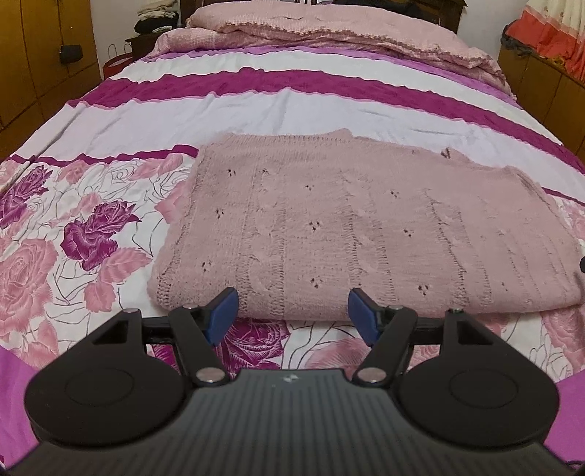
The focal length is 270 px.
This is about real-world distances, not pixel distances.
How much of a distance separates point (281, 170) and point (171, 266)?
5.35 inches

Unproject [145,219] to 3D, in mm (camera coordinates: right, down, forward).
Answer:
(-134, -9, 225)

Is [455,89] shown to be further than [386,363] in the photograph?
Yes

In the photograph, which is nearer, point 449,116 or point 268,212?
point 268,212

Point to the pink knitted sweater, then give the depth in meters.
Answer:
[365,234], 0.206 meters

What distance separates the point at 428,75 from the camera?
73.9cm

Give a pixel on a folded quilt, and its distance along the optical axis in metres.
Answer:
(329, 29), 0.827 metres

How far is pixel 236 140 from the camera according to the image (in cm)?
29.8

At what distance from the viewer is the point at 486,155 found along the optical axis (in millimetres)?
360

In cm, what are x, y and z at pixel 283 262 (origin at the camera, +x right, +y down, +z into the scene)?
(-0.6, 2.2, 18.6)

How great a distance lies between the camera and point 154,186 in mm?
259

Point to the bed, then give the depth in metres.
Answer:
[109,121], 0.382 metres

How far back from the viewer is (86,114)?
0.417m

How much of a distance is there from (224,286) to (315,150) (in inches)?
7.20

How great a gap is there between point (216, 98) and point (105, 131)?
0.204 meters

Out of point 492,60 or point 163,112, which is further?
point 492,60

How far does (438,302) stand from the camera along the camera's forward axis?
0.161 m

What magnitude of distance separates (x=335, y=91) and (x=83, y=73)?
2.434 metres

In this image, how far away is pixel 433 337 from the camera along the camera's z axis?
0.272 feet

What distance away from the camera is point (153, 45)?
4.540 feet
